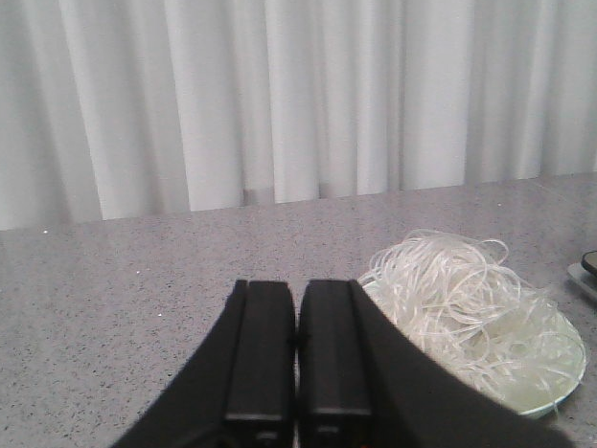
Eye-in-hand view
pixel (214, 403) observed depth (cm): 7.1
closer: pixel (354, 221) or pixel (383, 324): pixel (383, 324)
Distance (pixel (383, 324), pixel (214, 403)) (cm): 3.7
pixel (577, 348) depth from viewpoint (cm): 35.5
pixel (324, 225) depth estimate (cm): 64.3
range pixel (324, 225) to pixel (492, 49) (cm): 37.4
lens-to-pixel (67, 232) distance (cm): 68.8
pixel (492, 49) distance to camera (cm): 70.3
